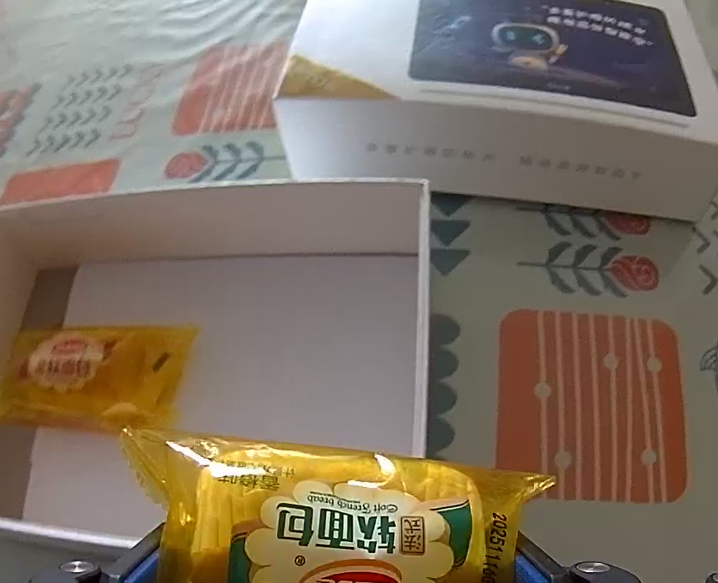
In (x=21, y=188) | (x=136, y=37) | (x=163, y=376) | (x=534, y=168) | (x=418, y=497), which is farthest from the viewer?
(x=136, y=37)

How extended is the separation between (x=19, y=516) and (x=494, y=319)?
0.890 ft

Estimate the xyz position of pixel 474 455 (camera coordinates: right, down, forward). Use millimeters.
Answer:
(55, 76, 283)

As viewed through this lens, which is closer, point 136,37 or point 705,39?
point 705,39

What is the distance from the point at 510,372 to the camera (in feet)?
0.995

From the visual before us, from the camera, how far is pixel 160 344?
0.295 m

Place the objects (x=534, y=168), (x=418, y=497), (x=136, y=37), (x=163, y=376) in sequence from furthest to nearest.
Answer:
(x=136, y=37), (x=534, y=168), (x=163, y=376), (x=418, y=497)

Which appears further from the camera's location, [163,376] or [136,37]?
[136,37]

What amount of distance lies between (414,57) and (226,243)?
0.472 feet

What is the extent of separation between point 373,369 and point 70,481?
166mm

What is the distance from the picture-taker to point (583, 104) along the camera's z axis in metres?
0.299

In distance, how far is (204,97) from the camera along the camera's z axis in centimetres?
43.3

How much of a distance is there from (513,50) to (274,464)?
0.290 meters

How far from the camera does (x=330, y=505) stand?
10.5 cm

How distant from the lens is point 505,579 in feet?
0.342

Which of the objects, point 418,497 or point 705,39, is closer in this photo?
point 418,497

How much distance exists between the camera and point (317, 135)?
338 millimetres

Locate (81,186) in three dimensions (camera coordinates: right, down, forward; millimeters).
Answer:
(-191, -79, 402)

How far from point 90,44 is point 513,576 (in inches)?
21.73

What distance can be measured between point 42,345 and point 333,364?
5.76 inches

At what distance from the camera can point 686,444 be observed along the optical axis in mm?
274

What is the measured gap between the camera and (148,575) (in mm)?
101

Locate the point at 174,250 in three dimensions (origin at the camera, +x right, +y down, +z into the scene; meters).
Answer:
(-0.102, -0.025, 0.338)
